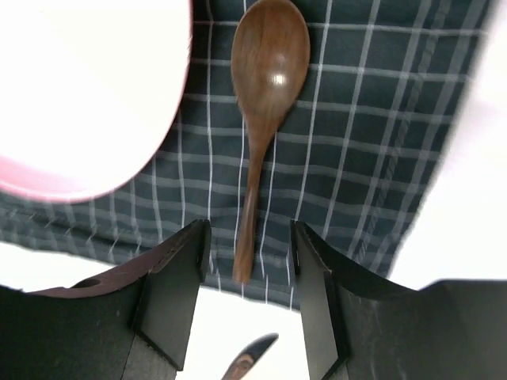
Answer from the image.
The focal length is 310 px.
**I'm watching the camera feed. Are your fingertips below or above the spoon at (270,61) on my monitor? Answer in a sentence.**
In the image, the fingertips are below the spoon at (270,61).

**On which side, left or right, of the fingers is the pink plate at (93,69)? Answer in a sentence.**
For the pink plate, it's left.

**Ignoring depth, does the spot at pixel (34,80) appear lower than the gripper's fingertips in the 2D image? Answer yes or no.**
No.

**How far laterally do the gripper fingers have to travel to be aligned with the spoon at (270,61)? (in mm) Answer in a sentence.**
That's 10 mm to the right.

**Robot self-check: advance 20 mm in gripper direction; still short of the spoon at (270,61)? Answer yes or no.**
yes

